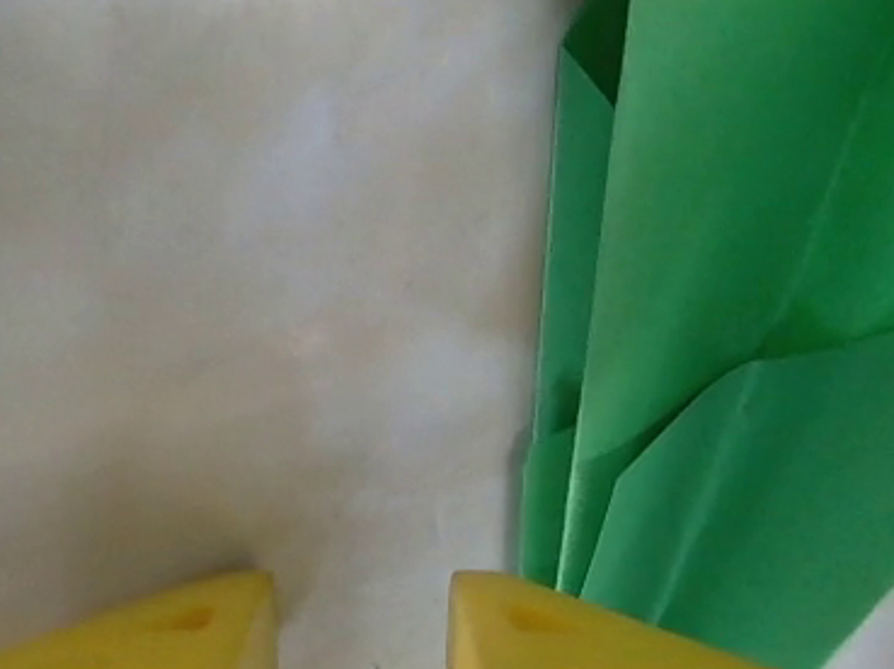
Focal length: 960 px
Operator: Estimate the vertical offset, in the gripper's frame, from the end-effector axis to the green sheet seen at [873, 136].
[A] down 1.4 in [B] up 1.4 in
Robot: B
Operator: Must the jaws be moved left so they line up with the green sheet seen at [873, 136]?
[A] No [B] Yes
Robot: A
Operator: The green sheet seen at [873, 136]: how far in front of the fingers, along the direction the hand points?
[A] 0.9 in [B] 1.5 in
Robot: B
